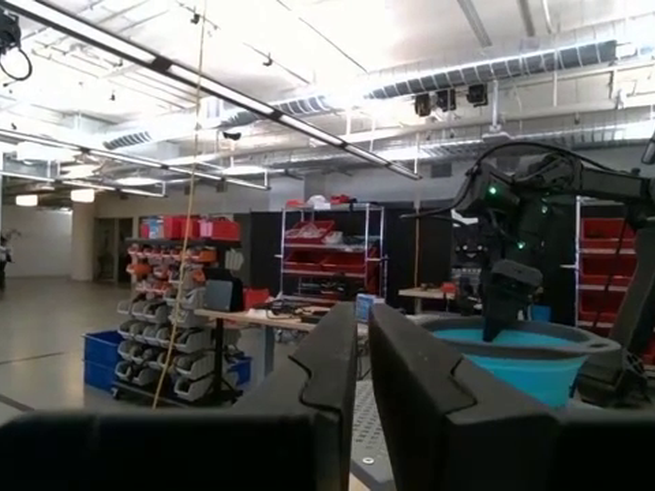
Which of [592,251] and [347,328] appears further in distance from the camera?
[592,251]

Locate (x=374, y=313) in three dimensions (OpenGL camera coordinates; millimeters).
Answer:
(10, -15, -99)

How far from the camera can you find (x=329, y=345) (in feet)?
0.26

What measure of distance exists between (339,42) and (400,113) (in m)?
1.24

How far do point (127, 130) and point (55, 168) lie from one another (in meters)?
1.25

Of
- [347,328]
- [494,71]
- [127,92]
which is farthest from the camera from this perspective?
[127,92]

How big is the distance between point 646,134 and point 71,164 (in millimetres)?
6672

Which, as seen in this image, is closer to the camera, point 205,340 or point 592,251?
point 205,340

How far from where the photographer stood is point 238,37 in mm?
3814

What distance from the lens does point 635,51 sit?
10.991ft

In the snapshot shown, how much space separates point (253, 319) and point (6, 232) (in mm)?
5144

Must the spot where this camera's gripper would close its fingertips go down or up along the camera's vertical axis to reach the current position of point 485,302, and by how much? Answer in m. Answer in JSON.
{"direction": "down", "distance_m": 0.055}

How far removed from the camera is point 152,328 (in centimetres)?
320.9

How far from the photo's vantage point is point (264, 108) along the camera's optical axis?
4.20 metres

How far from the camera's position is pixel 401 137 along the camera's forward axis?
504.3 cm

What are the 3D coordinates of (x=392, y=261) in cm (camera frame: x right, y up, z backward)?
(73.7, -18.1, -506.2)

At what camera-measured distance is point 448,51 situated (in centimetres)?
388.0

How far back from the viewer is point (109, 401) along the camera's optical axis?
322.5 cm

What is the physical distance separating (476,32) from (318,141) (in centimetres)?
203.3

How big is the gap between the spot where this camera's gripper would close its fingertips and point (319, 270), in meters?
5.14

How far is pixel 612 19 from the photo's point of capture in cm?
333.9

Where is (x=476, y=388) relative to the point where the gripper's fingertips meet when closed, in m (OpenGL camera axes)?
(0.013, -0.001, 0.045)

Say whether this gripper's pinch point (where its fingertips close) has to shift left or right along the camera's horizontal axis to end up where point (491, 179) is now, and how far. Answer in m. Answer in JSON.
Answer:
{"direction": "right", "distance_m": 0.208}

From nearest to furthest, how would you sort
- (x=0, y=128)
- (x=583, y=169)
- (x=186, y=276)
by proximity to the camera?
(x=583, y=169) < (x=186, y=276) < (x=0, y=128)

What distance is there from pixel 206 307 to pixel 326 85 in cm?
250.9

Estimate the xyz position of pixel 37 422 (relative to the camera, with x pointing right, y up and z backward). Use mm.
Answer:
(-22, -14, -33)

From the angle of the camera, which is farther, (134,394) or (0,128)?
(0,128)
